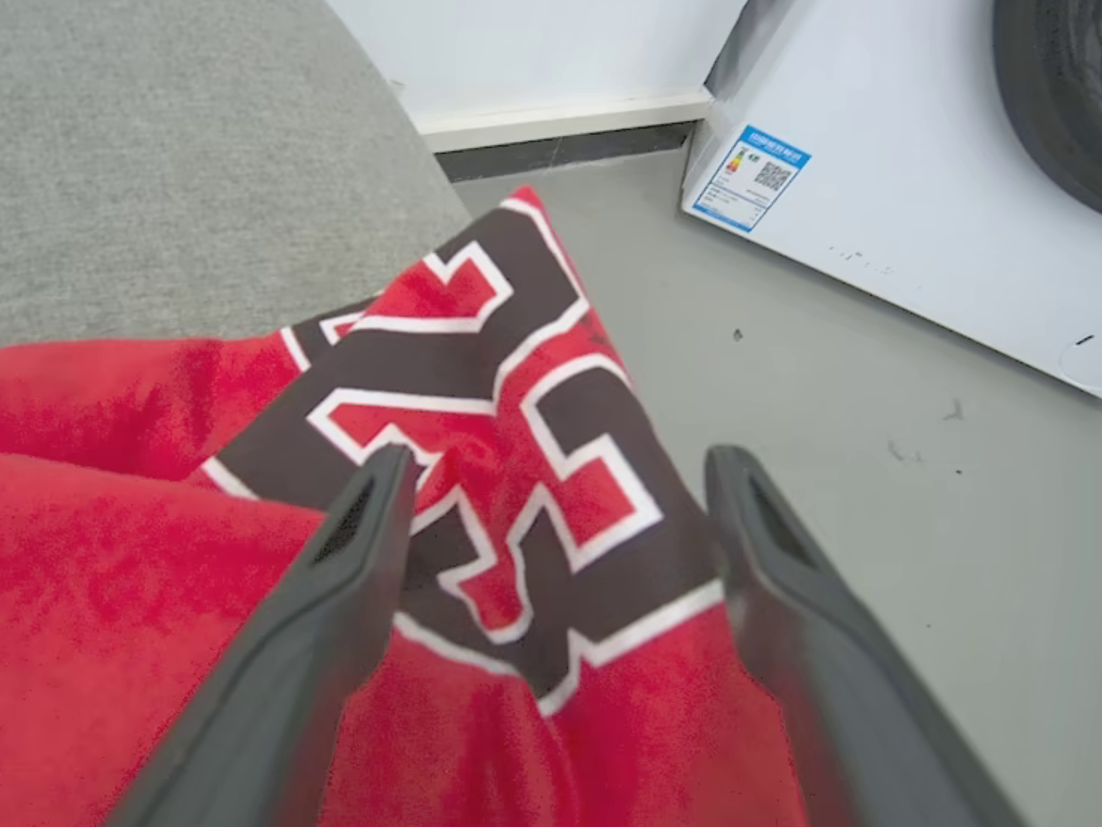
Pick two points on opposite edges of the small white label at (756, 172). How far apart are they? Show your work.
Actual span ≈ 9.9 cm
Edges: (725, 221), (777, 140)
Span in pixels = √((777 − 725)² + (221 − 140)²) = 96 px
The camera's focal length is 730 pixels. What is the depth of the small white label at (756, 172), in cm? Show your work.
Depth = focal length × actual span ÷ span in pixels = 730 × 9.9 ÷ 96 = 75.3 cm
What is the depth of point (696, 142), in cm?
80.4
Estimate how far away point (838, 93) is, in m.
0.658
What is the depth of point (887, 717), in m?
0.067
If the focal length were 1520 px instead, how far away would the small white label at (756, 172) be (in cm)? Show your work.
Depth = focal length × actual span ÷ span in pixels = 1520 × 9.9 ÷ 96 = 156.8 cm
